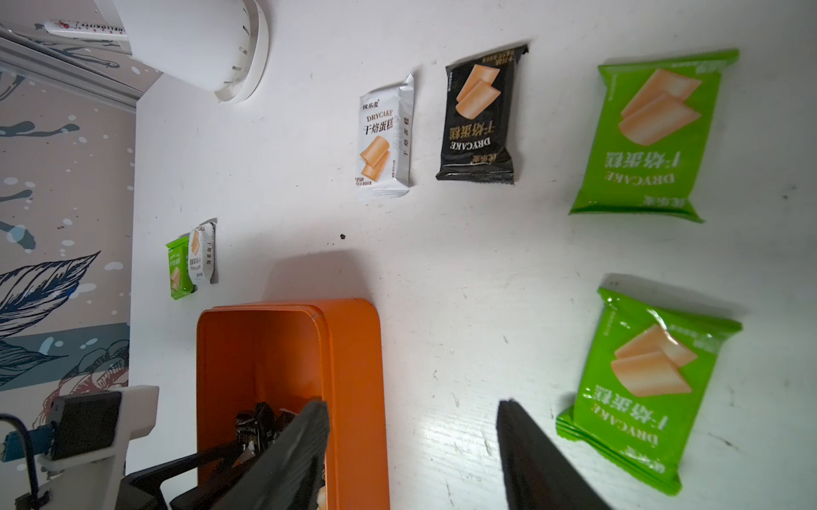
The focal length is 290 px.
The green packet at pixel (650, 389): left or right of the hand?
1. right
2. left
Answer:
1
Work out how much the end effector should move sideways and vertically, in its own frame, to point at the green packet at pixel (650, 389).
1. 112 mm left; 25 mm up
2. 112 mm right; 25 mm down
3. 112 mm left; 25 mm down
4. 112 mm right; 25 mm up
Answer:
2
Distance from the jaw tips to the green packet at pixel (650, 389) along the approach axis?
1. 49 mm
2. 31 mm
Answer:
2
